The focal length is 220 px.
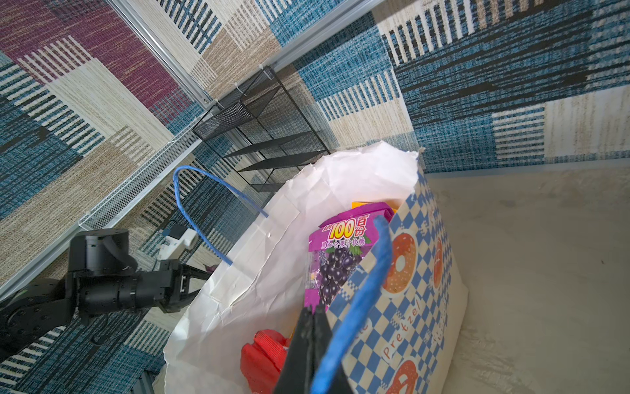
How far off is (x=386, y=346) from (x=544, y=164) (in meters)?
0.49

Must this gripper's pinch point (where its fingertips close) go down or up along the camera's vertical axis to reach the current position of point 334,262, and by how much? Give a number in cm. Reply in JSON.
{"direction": "down", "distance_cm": 3.4}

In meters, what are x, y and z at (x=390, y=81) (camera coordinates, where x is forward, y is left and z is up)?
(0.465, -0.166, 0.222)

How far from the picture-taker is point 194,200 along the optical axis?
0.79 meters

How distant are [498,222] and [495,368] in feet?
0.71

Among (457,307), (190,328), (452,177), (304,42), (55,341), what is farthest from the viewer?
(55,341)

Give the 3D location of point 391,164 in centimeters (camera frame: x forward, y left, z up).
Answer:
(26.0, -9.4, 3.3)

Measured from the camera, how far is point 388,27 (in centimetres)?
39.7

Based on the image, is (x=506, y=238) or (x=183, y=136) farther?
(x=183, y=136)

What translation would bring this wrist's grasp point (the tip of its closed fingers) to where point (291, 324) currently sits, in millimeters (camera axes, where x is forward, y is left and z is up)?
(254, 30, -140)

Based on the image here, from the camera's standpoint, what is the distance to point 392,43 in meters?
0.41

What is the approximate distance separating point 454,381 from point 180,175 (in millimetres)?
844

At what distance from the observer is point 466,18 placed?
0.34 metres

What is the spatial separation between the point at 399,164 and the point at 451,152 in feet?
1.12

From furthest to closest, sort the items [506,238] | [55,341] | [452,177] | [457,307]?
[55,341]
[452,177]
[506,238]
[457,307]

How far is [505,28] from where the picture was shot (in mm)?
328

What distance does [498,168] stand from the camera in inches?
18.31

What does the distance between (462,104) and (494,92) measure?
49 millimetres

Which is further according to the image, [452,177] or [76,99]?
[76,99]

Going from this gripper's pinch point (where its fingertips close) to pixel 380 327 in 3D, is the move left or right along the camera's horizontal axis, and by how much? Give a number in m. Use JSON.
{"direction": "right", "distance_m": 0.057}

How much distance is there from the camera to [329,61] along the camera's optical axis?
1.624 ft

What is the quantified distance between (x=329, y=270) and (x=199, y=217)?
0.66 m

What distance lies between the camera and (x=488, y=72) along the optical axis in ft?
1.23

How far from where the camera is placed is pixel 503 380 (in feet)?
0.89

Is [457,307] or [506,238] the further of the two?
[506,238]

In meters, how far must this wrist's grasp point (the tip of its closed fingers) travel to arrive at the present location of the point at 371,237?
0.19

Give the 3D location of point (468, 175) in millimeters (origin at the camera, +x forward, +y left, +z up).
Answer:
(487, -345, 39)
